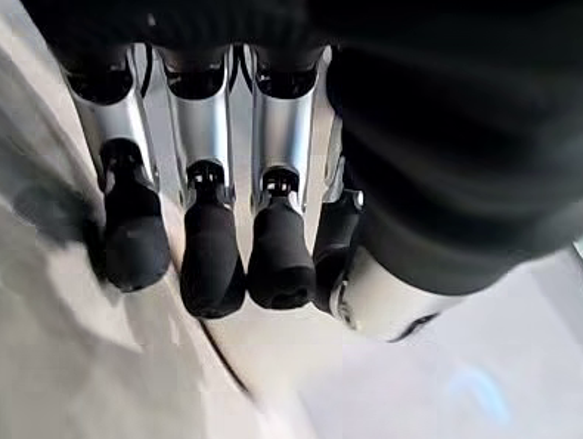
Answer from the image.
In this image, the depth of the point at x=177, y=358 is roughly 14 centimetres.
The point at x=84, y=206 is at a depth of 14 centimetres.
Seen from the camera, the point at x=204, y=305 lies at a depth of 12 centimetres.
